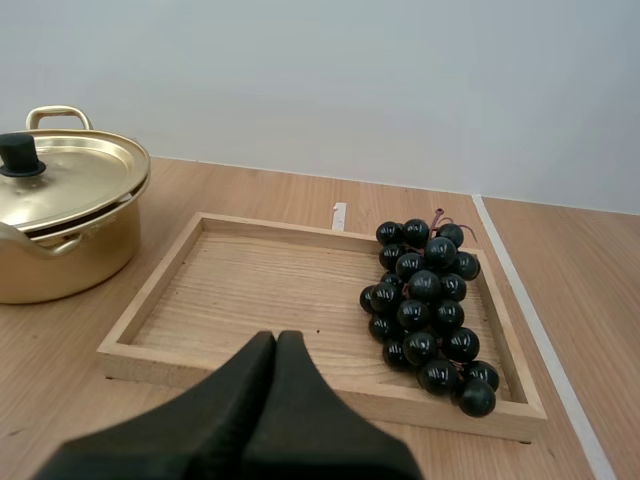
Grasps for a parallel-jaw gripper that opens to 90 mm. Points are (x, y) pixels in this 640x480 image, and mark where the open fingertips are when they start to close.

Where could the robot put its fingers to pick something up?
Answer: [[358, 281], [476, 296]]

